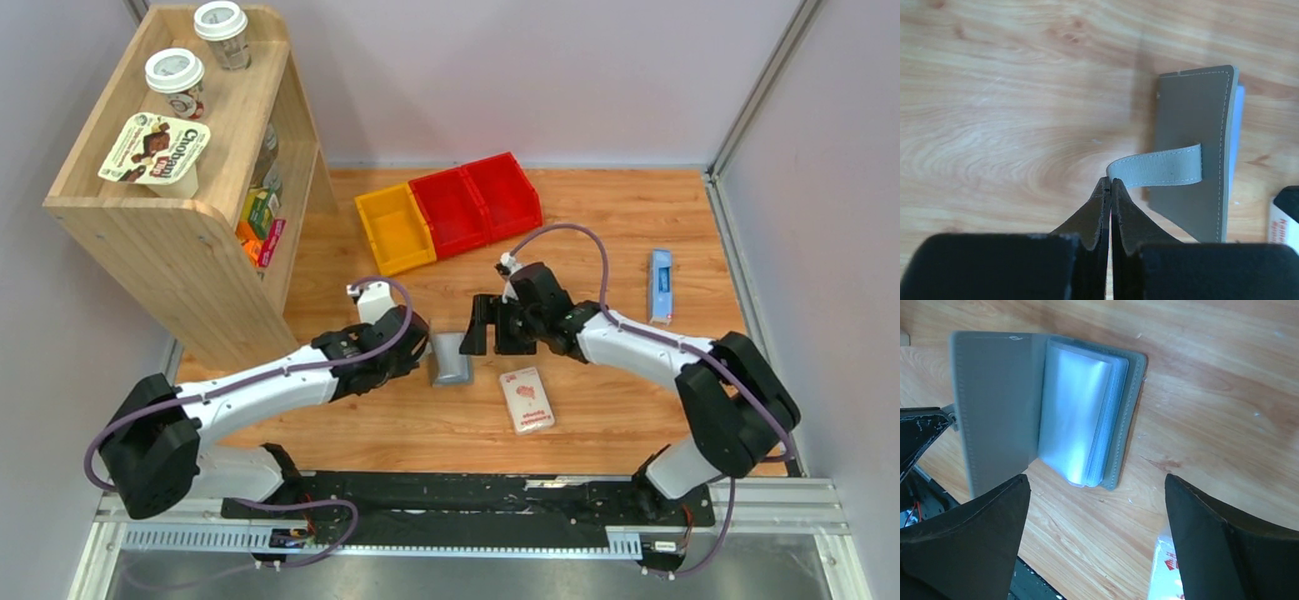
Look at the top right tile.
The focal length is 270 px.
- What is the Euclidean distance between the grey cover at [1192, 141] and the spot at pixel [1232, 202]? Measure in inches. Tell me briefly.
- My estimate is 4.7 inches.
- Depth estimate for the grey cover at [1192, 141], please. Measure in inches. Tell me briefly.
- Looks like 6.2 inches.
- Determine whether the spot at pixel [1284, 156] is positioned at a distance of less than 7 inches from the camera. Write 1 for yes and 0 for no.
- 0
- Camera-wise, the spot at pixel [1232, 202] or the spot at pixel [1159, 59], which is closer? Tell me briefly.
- The nearer one is the spot at pixel [1159, 59].
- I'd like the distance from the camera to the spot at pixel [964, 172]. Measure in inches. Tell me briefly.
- The spot at pixel [964, 172] sits about 7.7 inches away.
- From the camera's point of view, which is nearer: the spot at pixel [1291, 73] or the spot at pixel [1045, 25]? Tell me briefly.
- The spot at pixel [1045, 25] is closer.
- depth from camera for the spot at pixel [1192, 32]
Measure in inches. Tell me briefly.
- About 8.1 inches from the camera.
